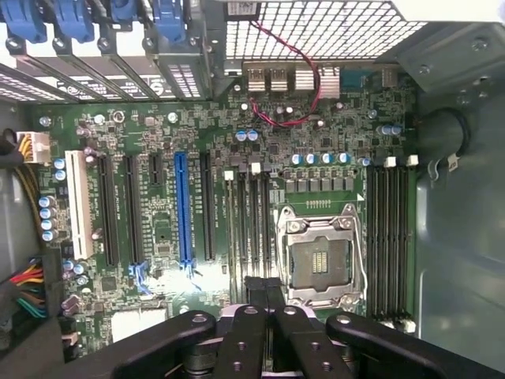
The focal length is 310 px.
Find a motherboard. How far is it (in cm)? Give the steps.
Pixel: (177, 200)
Opposite edges: (44, 232), (414, 189)
Apparent size = sqrt((414 - 44)**2 + (232 - 189)**2) = 372 px
Physical size ~ 31.4 cm
Depth = focal length * physical size / apparent size = 310 * 31.4 / 372 = 26.2 cm
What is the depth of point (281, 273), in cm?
27.0
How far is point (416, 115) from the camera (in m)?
0.272
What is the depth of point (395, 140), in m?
0.273
